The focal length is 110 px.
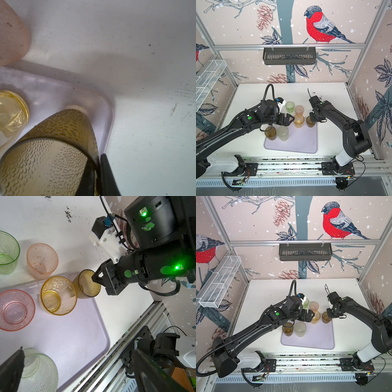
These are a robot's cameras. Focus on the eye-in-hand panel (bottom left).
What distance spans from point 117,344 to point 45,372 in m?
0.31

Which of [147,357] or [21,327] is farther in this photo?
[21,327]

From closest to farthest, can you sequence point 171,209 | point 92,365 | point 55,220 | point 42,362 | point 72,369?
1. point 171,209
2. point 42,362
3. point 72,369
4. point 92,365
5. point 55,220

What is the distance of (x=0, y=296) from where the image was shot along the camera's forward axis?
6.99 inches

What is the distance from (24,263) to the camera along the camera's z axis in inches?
11.10

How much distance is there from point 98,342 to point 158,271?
0.897 ft

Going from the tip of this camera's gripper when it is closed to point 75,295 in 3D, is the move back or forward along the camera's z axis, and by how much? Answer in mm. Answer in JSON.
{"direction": "forward", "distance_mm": 162}

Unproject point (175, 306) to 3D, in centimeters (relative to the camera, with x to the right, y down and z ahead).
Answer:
(38.6, 5.8, 65.0)

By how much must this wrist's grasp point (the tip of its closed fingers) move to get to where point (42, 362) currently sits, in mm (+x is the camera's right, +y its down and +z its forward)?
(-73, 56, 75)

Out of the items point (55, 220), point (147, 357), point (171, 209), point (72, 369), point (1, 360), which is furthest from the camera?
point (55, 220)

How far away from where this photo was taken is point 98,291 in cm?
31.7

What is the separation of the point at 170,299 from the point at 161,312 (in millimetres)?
77

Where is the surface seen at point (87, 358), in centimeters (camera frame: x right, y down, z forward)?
(-3.5, 18.3, 33.7)

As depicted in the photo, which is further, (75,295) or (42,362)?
(75,295)

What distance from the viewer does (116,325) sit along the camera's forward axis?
1.450 feet

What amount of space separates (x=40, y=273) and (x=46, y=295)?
8.2cm

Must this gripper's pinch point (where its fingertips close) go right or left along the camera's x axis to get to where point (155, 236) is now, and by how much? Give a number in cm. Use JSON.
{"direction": "right", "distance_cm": 9.1}

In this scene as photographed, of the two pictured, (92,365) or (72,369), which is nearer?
(72,369)

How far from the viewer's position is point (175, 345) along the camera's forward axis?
1.191 feet

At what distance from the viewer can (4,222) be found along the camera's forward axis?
0.876ft

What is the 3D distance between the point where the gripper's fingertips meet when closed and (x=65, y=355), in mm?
244

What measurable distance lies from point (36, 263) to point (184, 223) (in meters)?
0.32

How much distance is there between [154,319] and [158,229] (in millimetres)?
522

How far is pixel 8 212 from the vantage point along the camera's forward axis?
0.28m

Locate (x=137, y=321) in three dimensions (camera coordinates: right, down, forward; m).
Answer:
(0.165, 0.112, 0.530)

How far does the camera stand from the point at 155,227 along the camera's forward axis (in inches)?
5.96

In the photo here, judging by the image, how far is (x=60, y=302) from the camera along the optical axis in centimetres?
31.4
